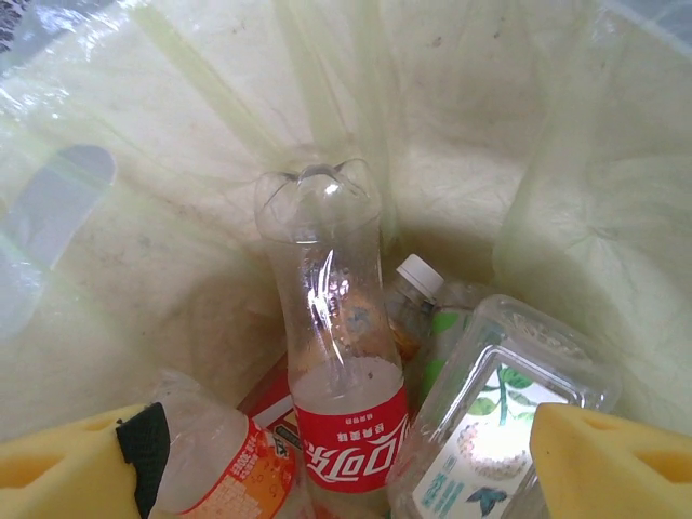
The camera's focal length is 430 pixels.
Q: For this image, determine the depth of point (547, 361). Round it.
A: Somewhere near 15 centimeters.
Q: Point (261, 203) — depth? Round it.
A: Close to 23 centimeters.
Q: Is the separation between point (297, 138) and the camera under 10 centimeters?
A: No
